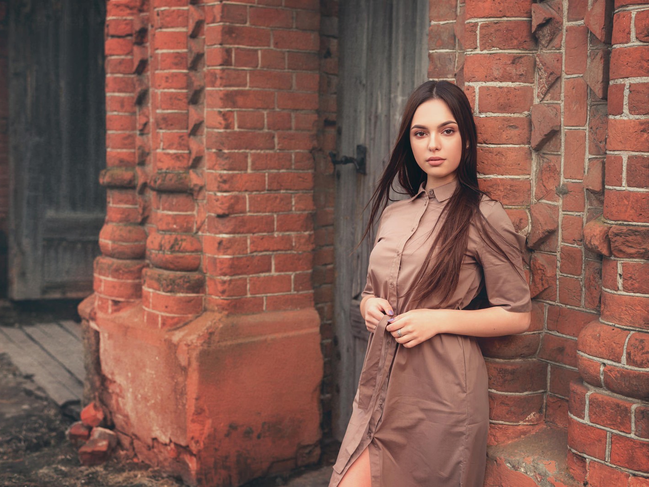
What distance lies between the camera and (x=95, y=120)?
22.4 ft

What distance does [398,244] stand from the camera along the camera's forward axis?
2.31 m

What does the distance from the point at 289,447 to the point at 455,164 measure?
6.86 feet

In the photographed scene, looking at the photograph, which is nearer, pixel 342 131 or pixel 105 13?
pixel 342 131

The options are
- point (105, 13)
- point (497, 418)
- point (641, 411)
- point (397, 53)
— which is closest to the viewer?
point (641, 411)

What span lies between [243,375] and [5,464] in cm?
151

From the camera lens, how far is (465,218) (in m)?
2.22

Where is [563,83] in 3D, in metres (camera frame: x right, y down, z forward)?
(0.74, -0.50, 2.31)

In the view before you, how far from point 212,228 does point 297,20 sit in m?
1.11

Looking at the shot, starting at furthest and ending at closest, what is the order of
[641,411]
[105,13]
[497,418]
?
[105,13] → [497,418] → [641,411]

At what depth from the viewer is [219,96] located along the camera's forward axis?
3.54 m

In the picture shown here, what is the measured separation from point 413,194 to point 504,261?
45 cm

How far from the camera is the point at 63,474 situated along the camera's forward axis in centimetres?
391

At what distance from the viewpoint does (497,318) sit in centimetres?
221

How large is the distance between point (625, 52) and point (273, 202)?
202cm

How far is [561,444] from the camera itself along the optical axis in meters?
2.36

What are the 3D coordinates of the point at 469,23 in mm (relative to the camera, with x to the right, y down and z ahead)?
(465, -705, 2378)

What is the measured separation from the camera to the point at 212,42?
3.54 m

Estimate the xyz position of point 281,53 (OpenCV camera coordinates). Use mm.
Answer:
(-211, -928, 3638)

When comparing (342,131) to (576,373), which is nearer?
(576,373)

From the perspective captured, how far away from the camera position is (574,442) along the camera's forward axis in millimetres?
2197

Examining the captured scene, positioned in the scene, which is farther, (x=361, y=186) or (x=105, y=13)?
(x=105, y=13)

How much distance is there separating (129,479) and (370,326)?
2107 millimetres
